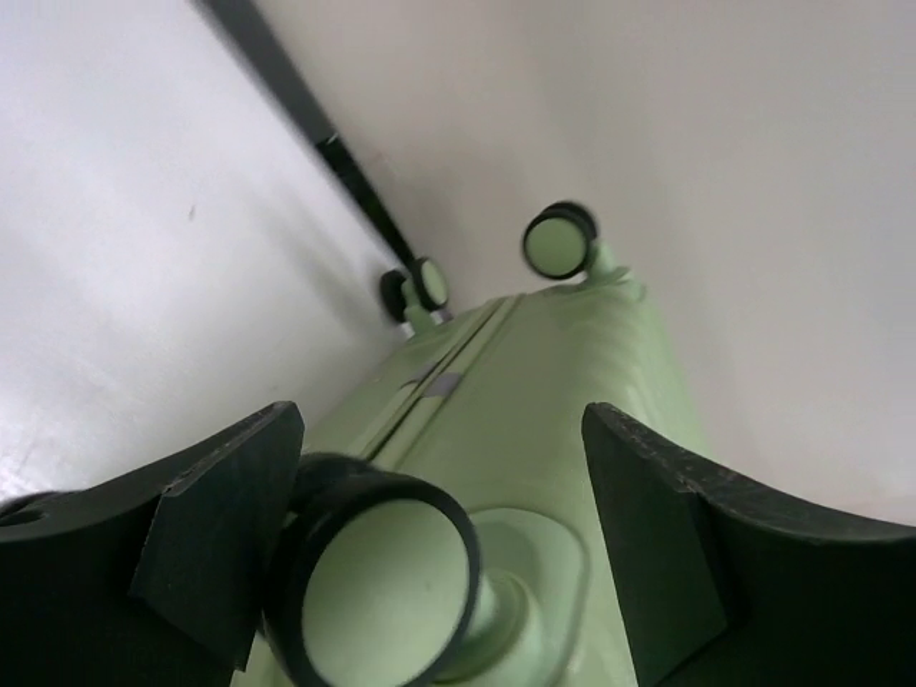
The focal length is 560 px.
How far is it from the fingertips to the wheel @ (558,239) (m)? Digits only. 0.316
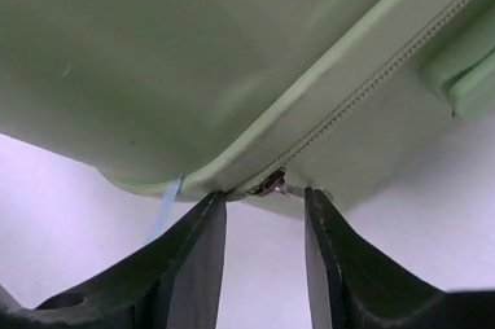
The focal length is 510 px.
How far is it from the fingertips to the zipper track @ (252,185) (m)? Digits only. 0.007
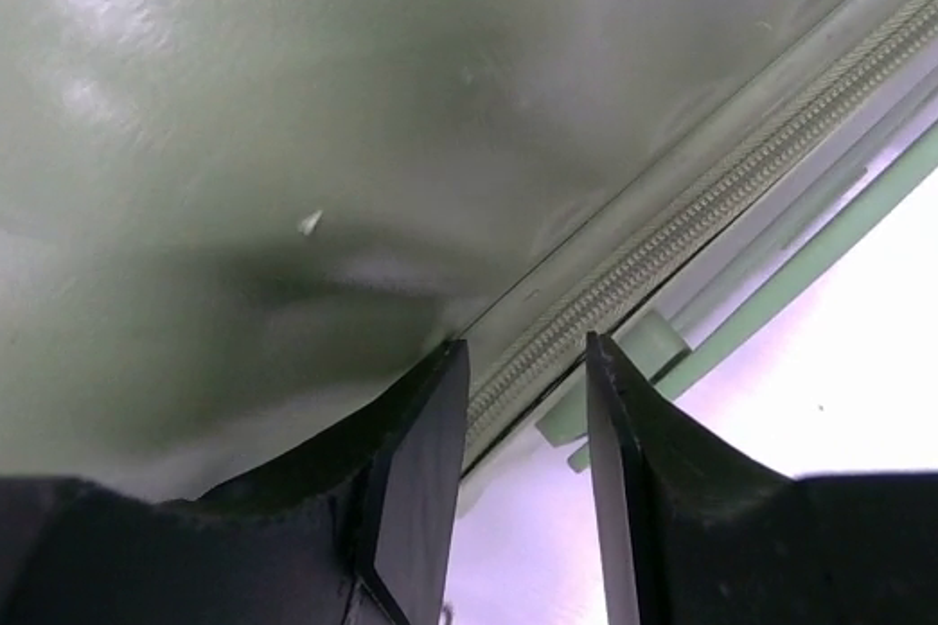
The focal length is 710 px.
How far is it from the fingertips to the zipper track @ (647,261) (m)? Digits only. 0.032
